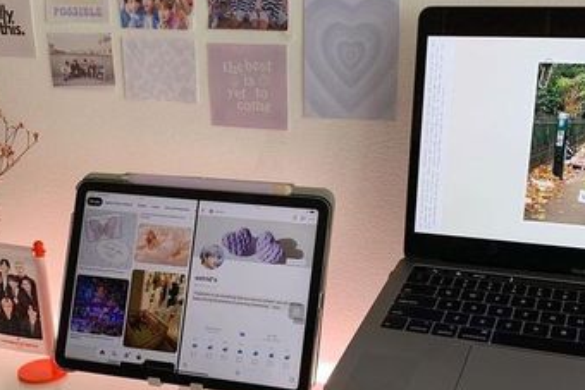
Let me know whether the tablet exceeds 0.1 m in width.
yes
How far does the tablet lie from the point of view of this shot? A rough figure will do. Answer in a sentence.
From the look of it, the tablet is 1.3 m from the camera.
